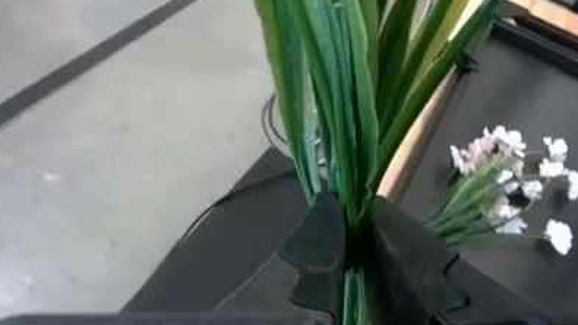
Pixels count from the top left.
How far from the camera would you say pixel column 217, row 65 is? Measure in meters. 1.747 meters
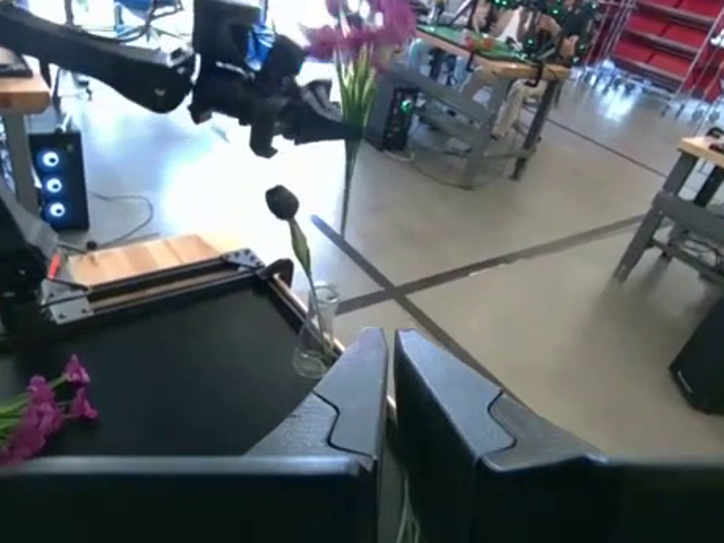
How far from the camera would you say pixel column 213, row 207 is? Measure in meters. 2.692 meters
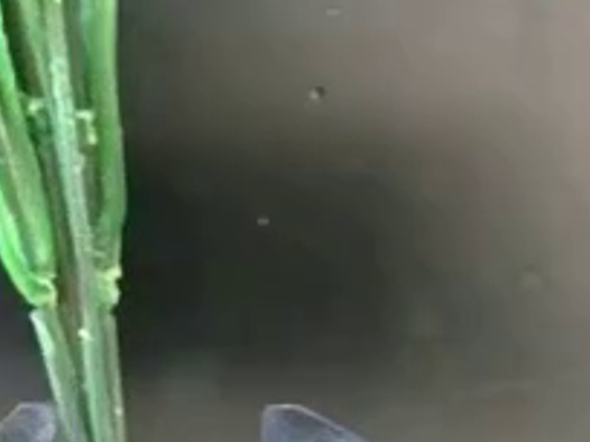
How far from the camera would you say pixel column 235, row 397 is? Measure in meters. 0.127 meters
